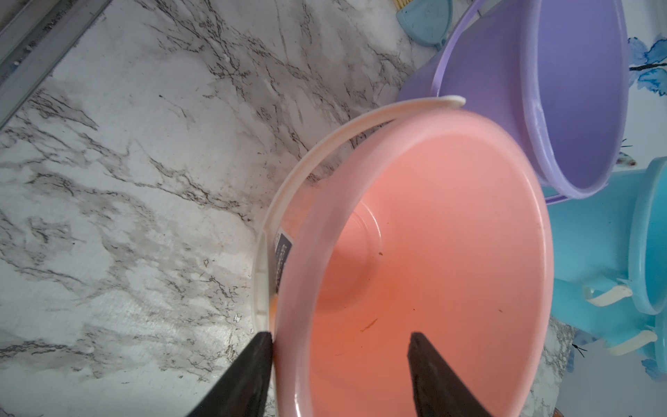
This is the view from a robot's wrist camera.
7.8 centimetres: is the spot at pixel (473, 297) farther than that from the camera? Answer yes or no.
Yes
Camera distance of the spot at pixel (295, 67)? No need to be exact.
The spot at pixel (295, 67) sits about 27 centimetres away.
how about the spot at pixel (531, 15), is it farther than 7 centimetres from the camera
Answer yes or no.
Yes
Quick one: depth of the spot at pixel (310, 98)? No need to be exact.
It's roughly 28 centimetres from the lens.
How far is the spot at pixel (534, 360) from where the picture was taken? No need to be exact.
Maybe 17 centimetres.
